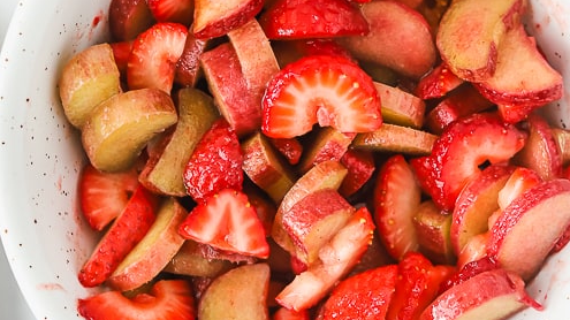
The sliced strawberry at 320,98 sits 0.496 meters from the camera.
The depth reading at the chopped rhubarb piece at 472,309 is 0.484 meters.
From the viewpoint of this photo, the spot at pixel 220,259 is 0.510 meters away.
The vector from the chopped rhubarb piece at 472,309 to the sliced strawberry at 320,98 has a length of 0.076 meters.
